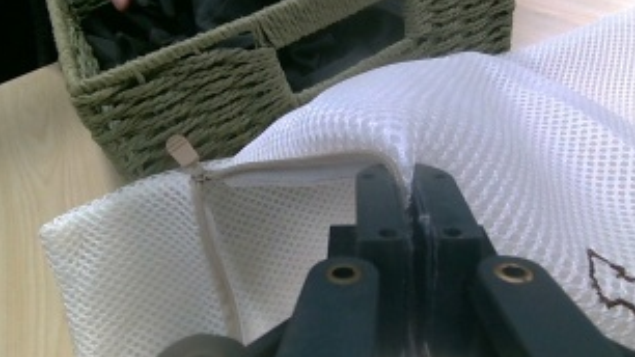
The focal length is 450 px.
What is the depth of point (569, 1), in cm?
40.1
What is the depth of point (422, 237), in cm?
8.6
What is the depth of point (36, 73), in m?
0.50
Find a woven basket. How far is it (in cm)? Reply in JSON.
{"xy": [204, 92], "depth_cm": 21.1}
